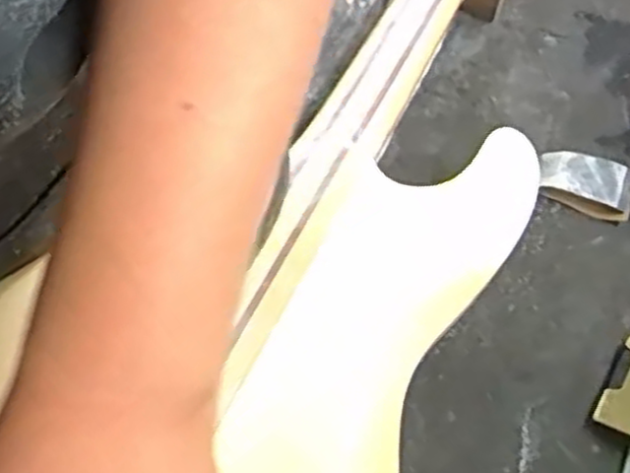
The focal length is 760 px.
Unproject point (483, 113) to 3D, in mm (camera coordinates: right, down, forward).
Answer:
(139, -101, 628)

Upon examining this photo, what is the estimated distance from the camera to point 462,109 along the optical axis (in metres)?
0.626

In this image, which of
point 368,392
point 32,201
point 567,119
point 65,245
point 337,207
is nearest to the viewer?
point 65,245

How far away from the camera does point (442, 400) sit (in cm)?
48.9

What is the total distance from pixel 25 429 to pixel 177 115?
0.343 feet

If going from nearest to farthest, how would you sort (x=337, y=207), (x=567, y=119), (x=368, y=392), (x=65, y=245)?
(x=65, y=245) → (x=368, y=392) → (x=337, y=207) → (x=567, y=119)

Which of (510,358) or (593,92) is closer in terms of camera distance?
(510,358)

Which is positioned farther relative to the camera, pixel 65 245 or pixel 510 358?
pixel 510 358

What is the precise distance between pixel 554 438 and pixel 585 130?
0.852 feet

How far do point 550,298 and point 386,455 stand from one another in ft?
0.584

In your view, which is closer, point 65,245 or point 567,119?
point 65,245

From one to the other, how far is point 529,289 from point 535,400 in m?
0.081

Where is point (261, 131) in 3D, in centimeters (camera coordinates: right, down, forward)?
(-1.7, -3.4, 24.4)

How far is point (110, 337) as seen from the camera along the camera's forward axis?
0.224 meters

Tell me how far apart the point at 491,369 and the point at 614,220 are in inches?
6.24

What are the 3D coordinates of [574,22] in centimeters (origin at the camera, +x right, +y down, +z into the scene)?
(23.4, -19.3, 69.1)

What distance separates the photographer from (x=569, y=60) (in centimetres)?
66.5

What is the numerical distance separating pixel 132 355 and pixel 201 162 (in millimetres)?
62

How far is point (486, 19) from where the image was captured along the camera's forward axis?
0.688 m

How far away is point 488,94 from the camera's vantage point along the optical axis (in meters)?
0.638

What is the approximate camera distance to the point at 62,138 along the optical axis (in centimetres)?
34.2

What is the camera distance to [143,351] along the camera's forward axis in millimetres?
227

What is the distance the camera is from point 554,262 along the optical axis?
54.6 cm
